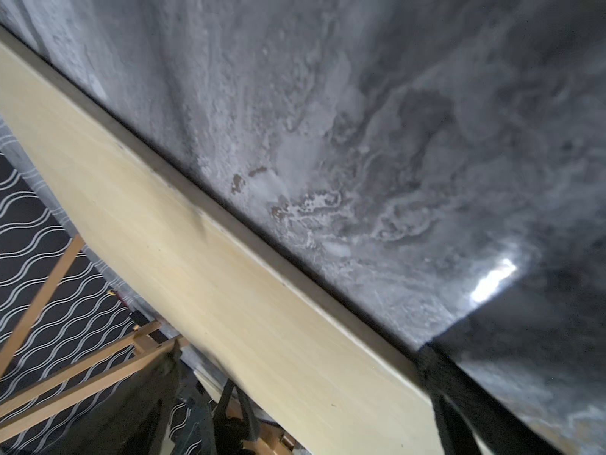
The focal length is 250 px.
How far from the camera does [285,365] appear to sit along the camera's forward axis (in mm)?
160

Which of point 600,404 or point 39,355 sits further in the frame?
point 39,355

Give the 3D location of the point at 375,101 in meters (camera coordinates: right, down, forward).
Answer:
(0.015, -0.025, 0.053)

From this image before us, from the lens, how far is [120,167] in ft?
0.42

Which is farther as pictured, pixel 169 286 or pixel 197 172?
pixel 169 286

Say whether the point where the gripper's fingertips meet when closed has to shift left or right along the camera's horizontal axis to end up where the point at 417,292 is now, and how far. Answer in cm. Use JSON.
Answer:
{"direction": "right", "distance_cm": 3.3}

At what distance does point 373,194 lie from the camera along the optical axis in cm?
6.6

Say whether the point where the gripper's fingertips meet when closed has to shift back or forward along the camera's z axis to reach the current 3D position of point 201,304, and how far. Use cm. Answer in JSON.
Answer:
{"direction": "forward", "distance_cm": 9.7}

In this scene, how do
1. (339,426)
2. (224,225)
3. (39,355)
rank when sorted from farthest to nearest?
(39,355) > (339,426) > (224,225)

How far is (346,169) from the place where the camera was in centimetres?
6.6

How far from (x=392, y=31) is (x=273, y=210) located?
61mm

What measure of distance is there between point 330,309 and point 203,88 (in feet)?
0.27

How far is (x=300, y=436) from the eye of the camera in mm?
255

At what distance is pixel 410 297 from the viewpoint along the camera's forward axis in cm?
7.8

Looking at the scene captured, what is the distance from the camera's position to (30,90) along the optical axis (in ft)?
0.46

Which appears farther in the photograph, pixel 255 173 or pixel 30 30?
pixel 30 30

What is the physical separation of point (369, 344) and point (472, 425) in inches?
1.35

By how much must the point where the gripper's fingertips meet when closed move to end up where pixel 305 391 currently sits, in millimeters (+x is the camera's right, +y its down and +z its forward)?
(0, 50, 71)

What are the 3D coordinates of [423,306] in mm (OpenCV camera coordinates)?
(37, 22, 78)

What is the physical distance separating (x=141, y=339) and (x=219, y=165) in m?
0.47

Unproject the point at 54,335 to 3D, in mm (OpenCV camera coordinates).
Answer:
(-591, 239, 613)

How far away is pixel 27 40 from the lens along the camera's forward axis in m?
0.12

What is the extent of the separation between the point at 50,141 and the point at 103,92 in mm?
107

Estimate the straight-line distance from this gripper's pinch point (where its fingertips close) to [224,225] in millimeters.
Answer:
61

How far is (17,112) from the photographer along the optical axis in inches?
6.99

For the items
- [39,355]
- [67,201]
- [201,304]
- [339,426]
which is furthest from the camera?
[39,355]

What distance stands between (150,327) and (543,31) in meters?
0.56
